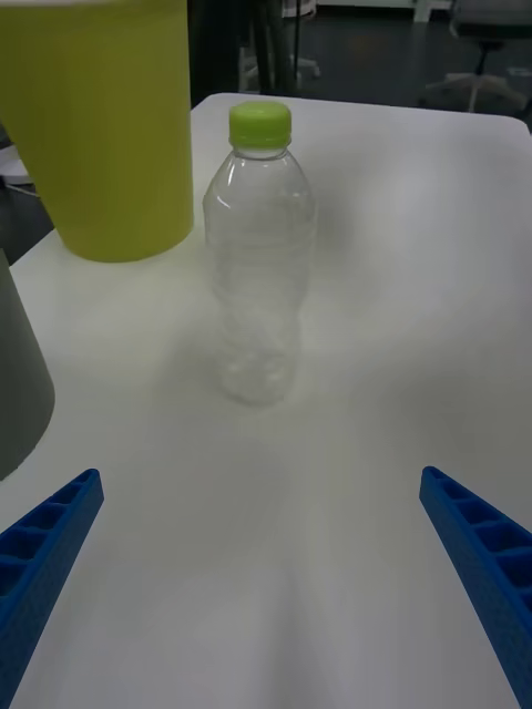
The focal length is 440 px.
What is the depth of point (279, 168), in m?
0.219
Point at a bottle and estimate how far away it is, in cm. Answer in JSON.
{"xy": [259, 217], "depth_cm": 22.6}
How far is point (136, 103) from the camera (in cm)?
36.7
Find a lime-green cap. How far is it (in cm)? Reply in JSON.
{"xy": [248, 124], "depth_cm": 20.5}
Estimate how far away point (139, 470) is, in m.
0.303
